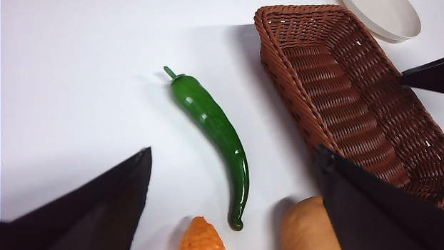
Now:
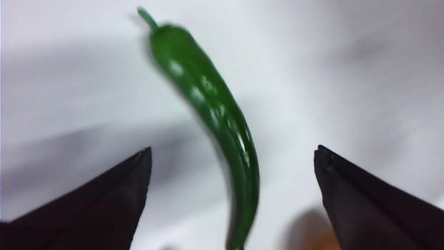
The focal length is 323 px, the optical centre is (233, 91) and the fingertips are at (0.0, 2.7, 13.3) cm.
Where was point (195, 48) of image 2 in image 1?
[200, 88]
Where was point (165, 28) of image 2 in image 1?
[181, 76]
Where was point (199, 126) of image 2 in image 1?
[205, 140]
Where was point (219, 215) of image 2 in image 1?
[221, 198]
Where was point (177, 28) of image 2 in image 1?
[189, 76]
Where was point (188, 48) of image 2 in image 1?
[197, 88]
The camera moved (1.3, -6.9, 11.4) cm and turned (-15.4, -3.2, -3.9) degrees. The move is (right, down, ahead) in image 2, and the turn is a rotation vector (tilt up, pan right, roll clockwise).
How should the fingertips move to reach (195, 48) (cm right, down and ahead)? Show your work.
Same point in image 1: (200, 88)
Lens distortion: small
With the camera's turn undone = (200, 88) rotated by (15.4, 3.2, 3.9) degrees = (221, -3)
Disparity in y = -3 − 48 = -51 px
Pixels from centre = -3 − 91 = -94 px
Depth = (focal length × move down − pixels from centre × move ahead) / disparity = (323 × (-6.9) − (-94) × 11.4) / (-51) = (-2228.7 − (-1071.6)) / (-51) = -1157.1 / (-51) = 22.7 cm
Right of the camera = (x − centre x) × depth / focal length = (195 − 233) × 22.7 / 323 = -2.7 cm
Down from the camera = (y − centre y) × depth / focal length = (48 − 91) × 22.7 / 323 = -3.0 cm
From the fingertips = (right, down, depth) − fingertips = (-2.7, -3.0, 22.7) − (0.0, 2.7, 13.3) = (-2.7, -5.7, 9.4) cm
Would closing now pinch that exact spot? no
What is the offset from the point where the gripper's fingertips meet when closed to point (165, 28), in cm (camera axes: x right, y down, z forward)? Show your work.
Same point in image 1: (181, 76)
Lens distortion: small
With the camera's turn undone = (181, 76) rotated by (15.4, 3.2, 3.9) degrees = (201, -17)
Disparity in y = -17 − 28 = -45 px
Pixels from centre = -17 − 91 = -108 px
Depth = (focal length × move down − pixels from centre × move ahead) / disparity = (323 × (-6.9) − (-108) × 11.4) / (-45) = (-2228.7 − (-1231.2)) / (-45) = -997.5 / (-45) = 22.2 cm
Right of the camera = (x − centre x) × depth / focal length = (165 − 233) × 22.2 / 323 = -4.7 cm
Down from the camera = (y − centre y) × depth / focal length = (28 − 91) × 22.2 / 323 = -4.3 cm
From the fingertips = (right, down, depth) − fingertips = (-4.7, -4.3, 22.2) − (0.0, 2.7, 13.3) = (-4.7, -7.0, 8.9) cm
Would closing now pinch that exact spot? no
